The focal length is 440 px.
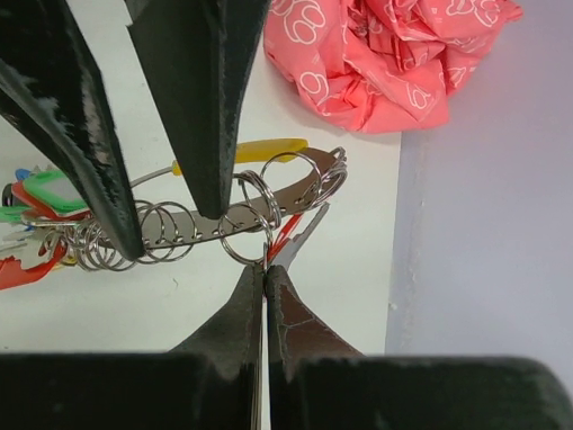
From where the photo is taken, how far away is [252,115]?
0.433 metres

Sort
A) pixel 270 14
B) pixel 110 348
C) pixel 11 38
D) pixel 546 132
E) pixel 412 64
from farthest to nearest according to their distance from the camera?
pixel 546 132
pixel 412 64
pixel 270 14
pixel 110 348
pixel 11 38

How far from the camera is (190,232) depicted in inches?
6.25

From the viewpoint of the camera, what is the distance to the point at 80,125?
0.082 m

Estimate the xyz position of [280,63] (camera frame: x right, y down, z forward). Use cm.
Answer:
(-0.6, -14.6, 42.6)

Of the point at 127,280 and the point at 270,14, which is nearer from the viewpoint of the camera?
the point at 127,280

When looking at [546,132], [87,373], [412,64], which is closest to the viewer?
[87,373]

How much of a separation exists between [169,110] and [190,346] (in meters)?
0.068

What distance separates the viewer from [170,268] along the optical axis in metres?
0.374

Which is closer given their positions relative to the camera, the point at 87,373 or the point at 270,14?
the point at 87,373

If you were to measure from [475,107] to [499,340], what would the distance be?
32.0 cm

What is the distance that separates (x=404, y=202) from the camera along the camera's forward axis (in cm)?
67.2

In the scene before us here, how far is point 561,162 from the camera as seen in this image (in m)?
0.546

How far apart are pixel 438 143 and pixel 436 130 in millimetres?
21

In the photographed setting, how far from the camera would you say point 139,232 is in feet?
0.368

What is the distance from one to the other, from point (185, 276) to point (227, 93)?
310 millimetres

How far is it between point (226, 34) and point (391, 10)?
41.7 cm

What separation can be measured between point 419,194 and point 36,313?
539mm

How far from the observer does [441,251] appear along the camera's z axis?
651mm

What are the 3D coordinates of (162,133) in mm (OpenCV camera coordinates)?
(-102, -67, 358)

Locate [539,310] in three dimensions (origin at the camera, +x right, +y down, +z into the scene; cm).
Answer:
(32.2, 12.1, 56.2)

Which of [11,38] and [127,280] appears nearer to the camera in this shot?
[11,38]

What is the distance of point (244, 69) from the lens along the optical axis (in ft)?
0.320
